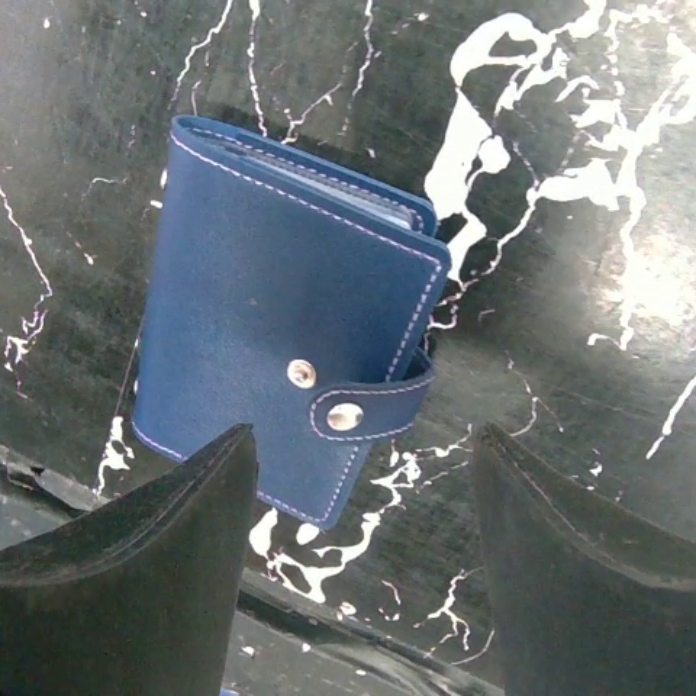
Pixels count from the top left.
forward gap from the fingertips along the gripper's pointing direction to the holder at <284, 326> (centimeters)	3.3
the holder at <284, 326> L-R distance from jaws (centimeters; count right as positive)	-1.5
